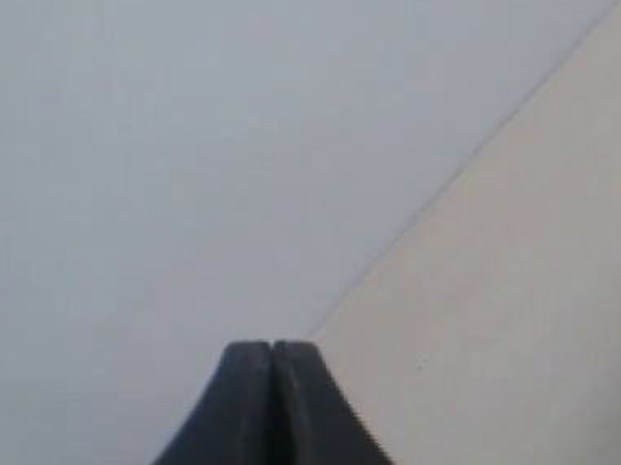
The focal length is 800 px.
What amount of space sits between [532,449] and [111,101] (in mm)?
397

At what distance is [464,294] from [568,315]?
11.1 cm

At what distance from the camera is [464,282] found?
0.569 m

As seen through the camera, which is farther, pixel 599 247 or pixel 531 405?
pixel 599 247

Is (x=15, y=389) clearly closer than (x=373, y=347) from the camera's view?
No

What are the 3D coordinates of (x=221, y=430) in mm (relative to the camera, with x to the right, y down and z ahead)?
(-10, 22, 90)

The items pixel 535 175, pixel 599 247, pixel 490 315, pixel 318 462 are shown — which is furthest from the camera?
pixel 535 175

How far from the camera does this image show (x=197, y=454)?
0.277 feet

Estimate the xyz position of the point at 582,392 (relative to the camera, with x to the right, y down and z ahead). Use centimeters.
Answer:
(13.5, 7.9, 41.3)

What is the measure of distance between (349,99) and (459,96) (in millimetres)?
91

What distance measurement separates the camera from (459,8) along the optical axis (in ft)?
2.048

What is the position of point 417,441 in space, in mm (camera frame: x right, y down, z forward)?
(65, 128, 504)

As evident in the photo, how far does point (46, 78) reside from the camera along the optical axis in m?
0.605

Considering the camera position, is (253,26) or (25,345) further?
(25,345)

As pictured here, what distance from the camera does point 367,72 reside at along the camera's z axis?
25.01 inches

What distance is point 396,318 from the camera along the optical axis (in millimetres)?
621

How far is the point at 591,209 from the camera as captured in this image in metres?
0.500

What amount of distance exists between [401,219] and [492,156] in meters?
0.094

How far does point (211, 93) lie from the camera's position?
0.626 m

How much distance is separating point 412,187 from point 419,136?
4.5 centimetres

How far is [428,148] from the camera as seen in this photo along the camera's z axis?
0.669 meters

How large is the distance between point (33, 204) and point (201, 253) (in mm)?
145

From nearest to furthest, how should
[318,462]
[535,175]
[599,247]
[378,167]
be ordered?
[318,462] → [599,247] → [535,175] → [378,167]
